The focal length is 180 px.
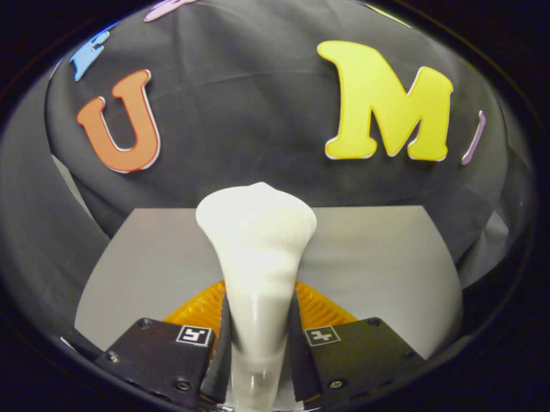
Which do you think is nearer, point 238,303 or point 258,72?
point 238,303

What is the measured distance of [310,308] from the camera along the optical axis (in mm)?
96

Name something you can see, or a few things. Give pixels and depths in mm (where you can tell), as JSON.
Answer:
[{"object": "light grey tabletop", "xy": [378, 257], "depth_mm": 155}, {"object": "black cloth wall", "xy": [247, 131], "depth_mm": 325}, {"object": "white garment steamer", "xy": [257, 252]}]

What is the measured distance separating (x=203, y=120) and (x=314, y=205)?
333 mm

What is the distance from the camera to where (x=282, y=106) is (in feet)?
0.947

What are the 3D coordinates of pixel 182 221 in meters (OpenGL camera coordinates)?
(-0.116, -0.022, -0.211)

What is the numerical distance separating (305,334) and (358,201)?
0.427 m

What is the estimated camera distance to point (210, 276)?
15.0 centimetres

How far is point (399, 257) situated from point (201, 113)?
1.311 feet

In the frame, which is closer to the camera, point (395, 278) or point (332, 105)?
point (395, 278)

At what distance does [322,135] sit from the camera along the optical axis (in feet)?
1.079

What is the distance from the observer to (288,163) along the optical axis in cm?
37.6

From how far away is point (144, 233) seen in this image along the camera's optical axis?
19.5 cm

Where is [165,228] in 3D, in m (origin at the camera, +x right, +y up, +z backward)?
(-0.136, -0.032, -0.201)

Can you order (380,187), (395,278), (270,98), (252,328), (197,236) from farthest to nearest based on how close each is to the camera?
(380,187)
(270,98)
(197,236)
(395,278)
(252,328)

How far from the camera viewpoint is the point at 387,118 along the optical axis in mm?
274

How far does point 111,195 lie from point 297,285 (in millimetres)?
604

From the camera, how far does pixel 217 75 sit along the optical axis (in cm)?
23.7
